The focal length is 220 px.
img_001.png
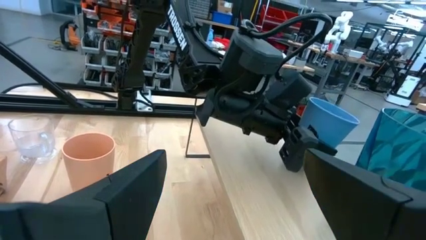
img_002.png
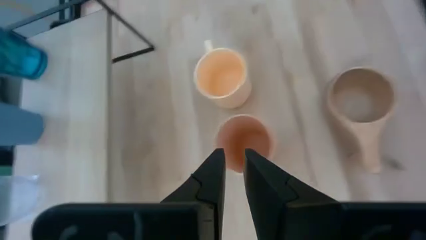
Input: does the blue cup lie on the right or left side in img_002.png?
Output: left
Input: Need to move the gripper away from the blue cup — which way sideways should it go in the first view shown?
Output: left
